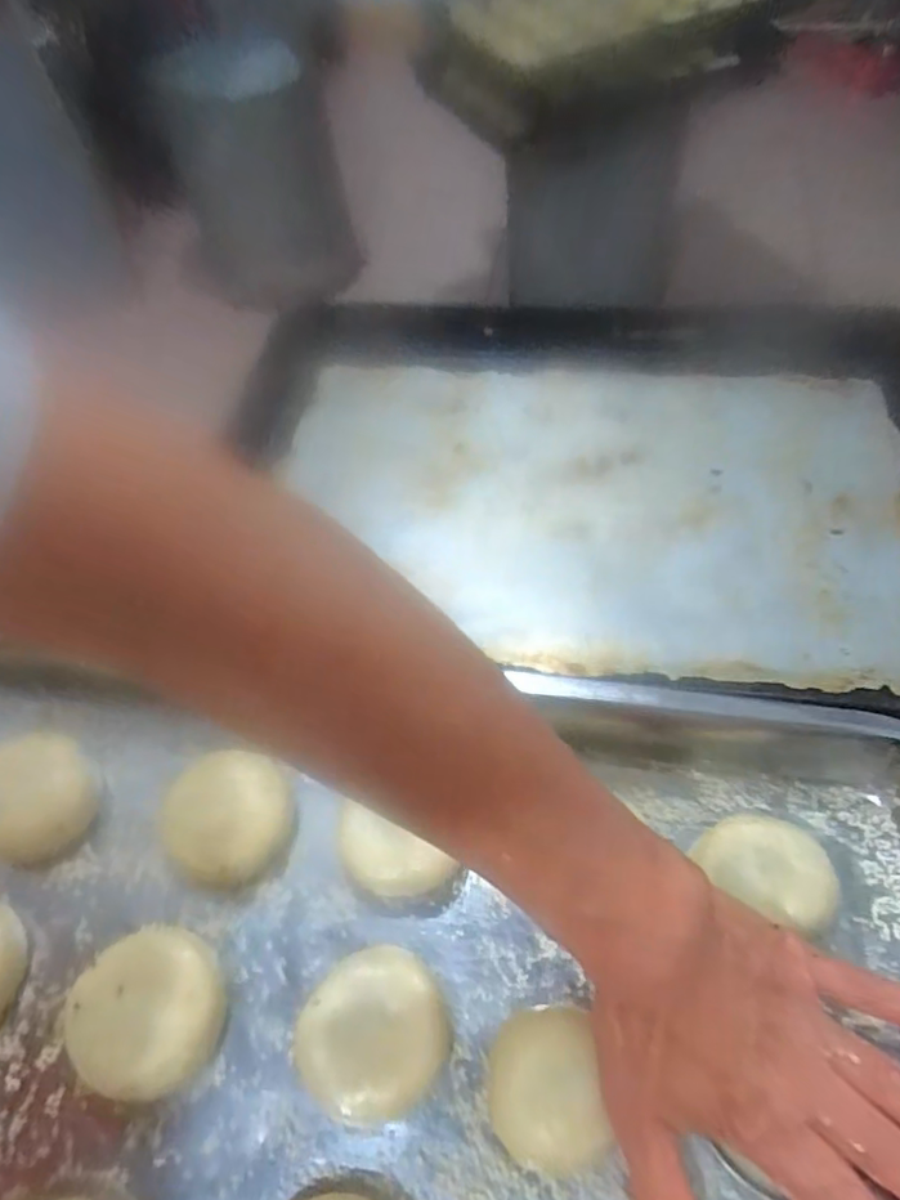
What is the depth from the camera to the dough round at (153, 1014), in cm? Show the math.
Opposite edges: (144, 926), (144, 1103)
Physical span across the view ≈ 7.1 cm
Apparent span = 1103 - 926 = 177 px
Focal length ≈ 730 px
Depth = focal length * physical span / apparent span = 730 * 7.1 / 177 = 29.3 cm
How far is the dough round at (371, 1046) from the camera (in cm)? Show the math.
Opposite edges: (377, 945), (377, 1125)
Physical span across the view ≈ 7.1 cm
Apparent span = 1125 - 945 = 180 px
Depth = focal length * physical span / apparent span = 730 * 7.1 / 180 = 28.8 cm
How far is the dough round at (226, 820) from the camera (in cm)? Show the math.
Opposite edges: (226, 748), (226, 891)
Physical span across the view ≈ 6.7 cm
Apparent span = 891 - 748 = 143 px
Depth = focal length * physical span / apparent span = 730 * 6.7 / 143 = 34.2 cm
